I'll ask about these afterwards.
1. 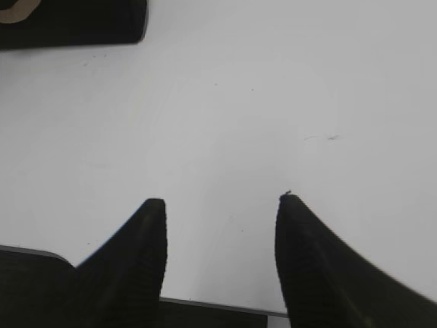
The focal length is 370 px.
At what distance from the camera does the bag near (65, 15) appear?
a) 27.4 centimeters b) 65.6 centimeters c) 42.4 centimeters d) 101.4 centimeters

c) 42.4 centimeters

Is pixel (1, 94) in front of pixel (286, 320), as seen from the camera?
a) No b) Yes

a) No

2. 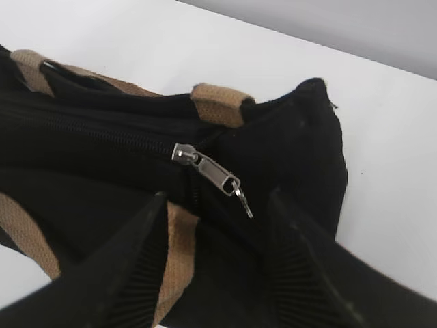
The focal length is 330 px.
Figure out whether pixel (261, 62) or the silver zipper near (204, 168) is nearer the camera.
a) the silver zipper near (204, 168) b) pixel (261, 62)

a) the silver zipper near (204, 168)

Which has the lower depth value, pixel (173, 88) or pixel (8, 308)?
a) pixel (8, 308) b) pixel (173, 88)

a) pixel (8, 308)

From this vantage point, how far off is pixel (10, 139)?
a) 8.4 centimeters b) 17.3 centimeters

b) 17.3 centimeters

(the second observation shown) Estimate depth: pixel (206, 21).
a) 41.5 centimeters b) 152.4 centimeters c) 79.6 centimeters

a) 41.5 centimeters

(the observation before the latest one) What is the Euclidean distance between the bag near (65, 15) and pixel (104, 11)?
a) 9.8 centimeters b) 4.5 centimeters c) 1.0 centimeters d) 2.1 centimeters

b) 4.5 centimeters

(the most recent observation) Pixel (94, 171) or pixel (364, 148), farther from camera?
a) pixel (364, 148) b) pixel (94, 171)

a) pixel (364, 148)

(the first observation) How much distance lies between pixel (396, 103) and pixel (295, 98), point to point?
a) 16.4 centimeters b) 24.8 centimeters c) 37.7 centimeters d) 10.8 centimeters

d) 10.8 centimeters

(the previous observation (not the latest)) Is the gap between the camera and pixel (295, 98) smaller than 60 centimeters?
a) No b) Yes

b) Yes

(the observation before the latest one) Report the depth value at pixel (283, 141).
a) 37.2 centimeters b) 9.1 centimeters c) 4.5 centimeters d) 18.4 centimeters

a) 37.2 centimeters

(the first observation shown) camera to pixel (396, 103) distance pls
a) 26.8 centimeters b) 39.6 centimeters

b) 39.6 centimeters

